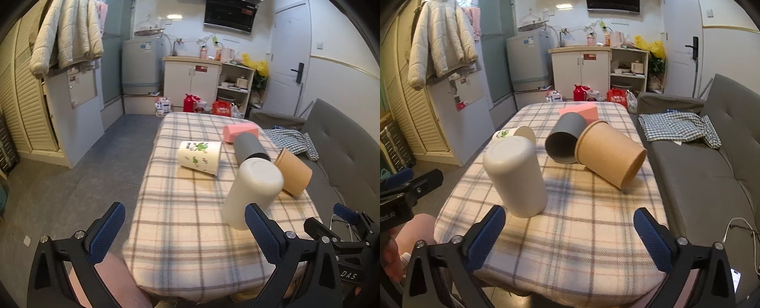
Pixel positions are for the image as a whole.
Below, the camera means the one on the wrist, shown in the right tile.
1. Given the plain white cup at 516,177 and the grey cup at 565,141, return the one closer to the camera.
The plain white cup is the nearer one.
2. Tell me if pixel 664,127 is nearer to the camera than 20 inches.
No
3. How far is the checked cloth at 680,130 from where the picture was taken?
Roughly 701 millimeters from the viewpoint.
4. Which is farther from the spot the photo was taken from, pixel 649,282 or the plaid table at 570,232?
The plaid table at 570,232 is the more distant one.
